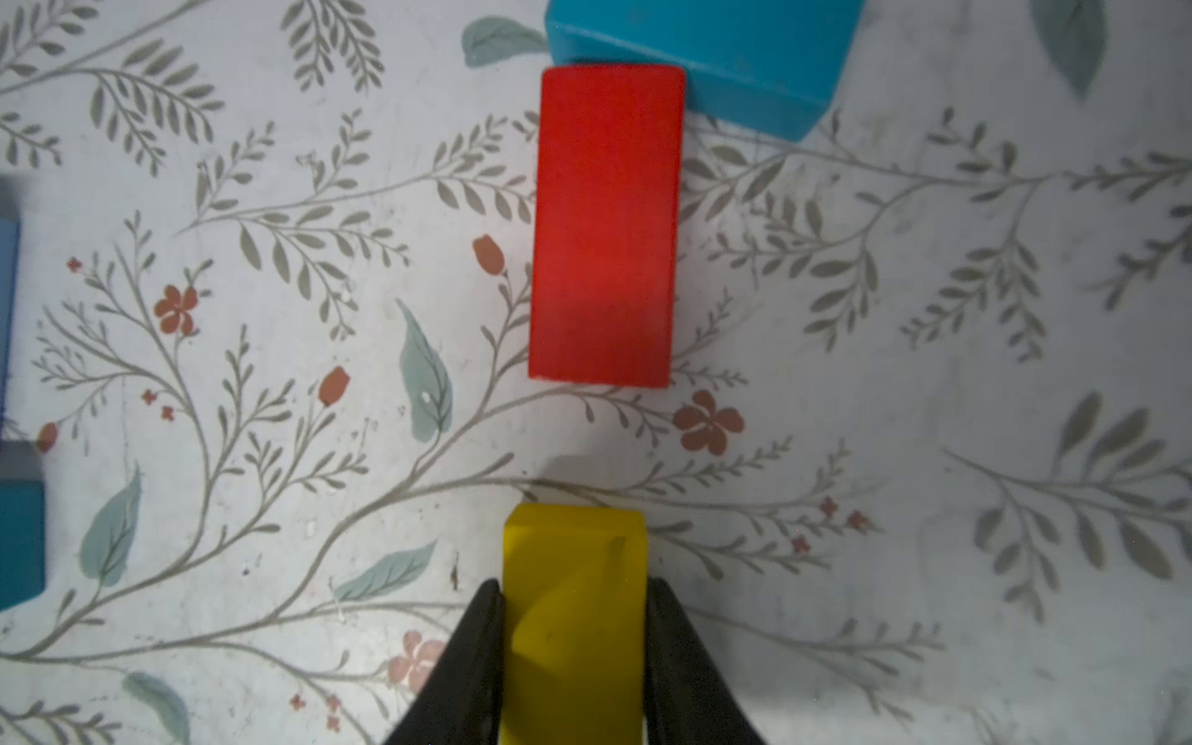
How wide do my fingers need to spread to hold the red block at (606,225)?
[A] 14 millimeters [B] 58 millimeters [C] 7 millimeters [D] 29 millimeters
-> [D] 29 millimeters
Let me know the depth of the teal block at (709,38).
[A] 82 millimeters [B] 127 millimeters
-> [A] 82 millimeters
